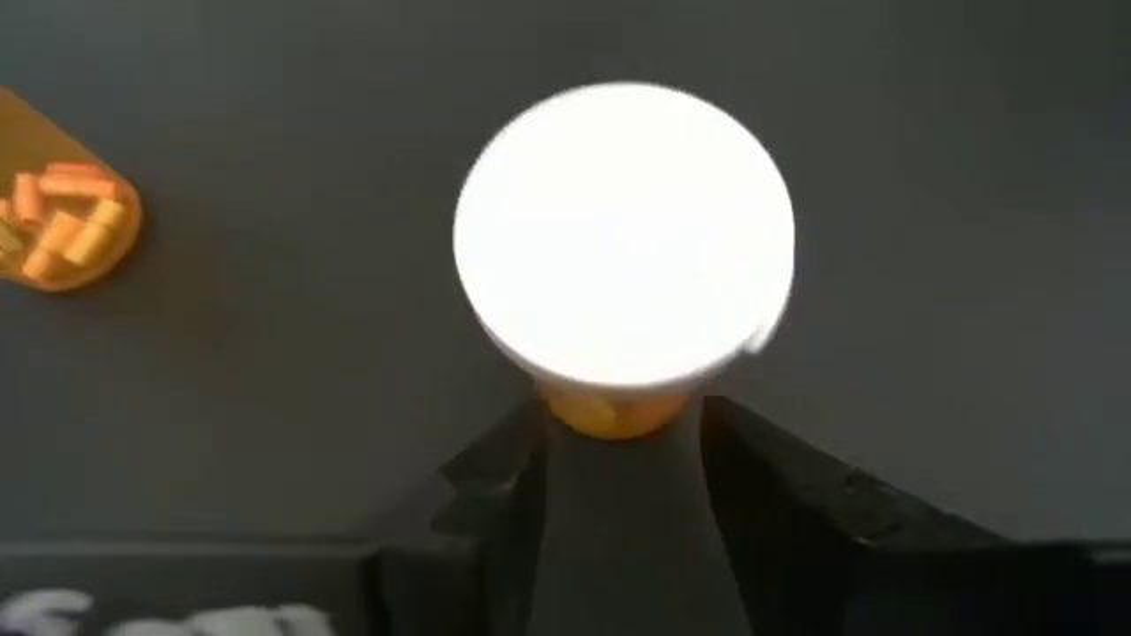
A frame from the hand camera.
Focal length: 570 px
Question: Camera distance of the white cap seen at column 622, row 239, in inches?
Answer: approx. 3.0 in

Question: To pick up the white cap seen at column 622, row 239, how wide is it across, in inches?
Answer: approx. 1.8 in

